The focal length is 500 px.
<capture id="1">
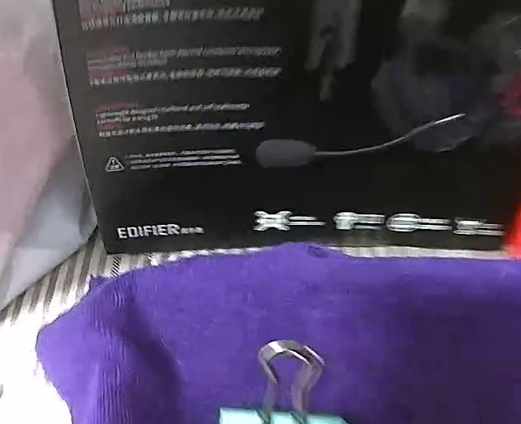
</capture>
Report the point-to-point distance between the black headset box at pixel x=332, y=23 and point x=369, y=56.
19 mm
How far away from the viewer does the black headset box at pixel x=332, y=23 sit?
167 mm
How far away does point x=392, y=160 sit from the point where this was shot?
207 mm
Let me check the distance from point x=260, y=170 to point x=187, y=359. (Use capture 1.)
85 mm
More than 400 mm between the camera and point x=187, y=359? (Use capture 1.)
no
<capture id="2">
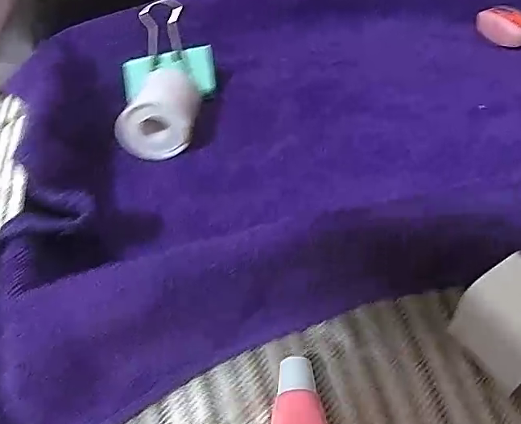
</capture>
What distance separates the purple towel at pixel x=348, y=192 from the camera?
183 mm
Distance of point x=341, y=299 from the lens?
144 mm
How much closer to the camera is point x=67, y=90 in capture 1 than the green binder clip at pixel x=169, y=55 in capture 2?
58 mm
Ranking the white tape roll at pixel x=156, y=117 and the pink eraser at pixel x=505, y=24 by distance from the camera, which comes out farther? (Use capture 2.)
the pink eraser
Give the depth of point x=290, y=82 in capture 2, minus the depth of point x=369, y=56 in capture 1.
67 mm
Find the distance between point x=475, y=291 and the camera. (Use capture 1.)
183 mm
